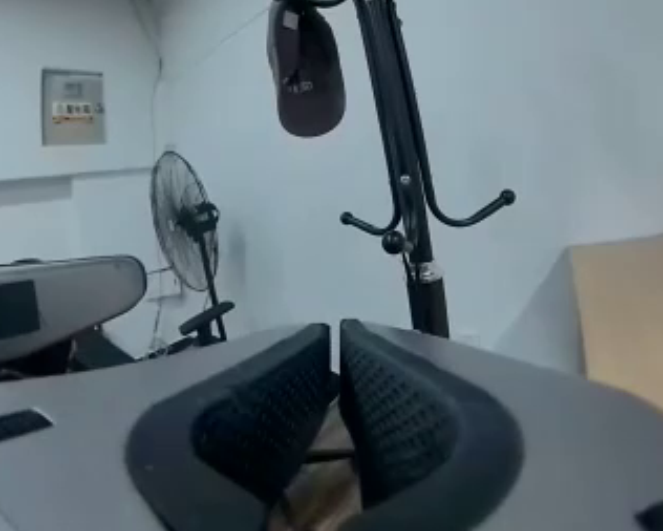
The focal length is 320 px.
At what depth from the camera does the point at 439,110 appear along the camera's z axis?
1.083 m

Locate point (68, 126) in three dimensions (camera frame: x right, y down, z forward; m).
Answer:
(-1.894, -0.857, 1.719)

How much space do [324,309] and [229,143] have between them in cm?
114.6

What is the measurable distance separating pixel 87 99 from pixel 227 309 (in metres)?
1.940

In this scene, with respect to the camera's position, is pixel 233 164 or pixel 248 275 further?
pixel 248 275

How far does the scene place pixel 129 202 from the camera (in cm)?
218.6

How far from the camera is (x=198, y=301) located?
2.460 m

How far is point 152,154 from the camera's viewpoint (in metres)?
2.259

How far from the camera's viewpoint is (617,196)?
84.9cm

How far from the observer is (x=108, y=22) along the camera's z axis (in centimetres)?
171.6

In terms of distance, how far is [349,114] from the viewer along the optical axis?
130.7cm

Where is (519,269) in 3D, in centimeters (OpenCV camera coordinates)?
(69.9, 4.5, 112.6)

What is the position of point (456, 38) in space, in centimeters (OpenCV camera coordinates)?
(48.8, -82.1, 94.4)

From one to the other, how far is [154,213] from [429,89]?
1826 mm

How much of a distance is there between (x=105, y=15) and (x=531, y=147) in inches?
120.71

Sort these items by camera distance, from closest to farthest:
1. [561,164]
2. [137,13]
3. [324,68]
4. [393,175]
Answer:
[393,175] < [324,68] < [561,164] < [137,13]

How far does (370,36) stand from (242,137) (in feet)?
5.181

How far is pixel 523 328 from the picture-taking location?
118.9cm

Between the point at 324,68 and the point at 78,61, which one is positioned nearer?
the point at 324,68

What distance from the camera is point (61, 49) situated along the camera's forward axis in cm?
152.1

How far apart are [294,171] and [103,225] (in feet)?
5.218

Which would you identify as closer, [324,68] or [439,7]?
[324,68]

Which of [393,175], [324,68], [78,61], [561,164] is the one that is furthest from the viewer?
[78,61]
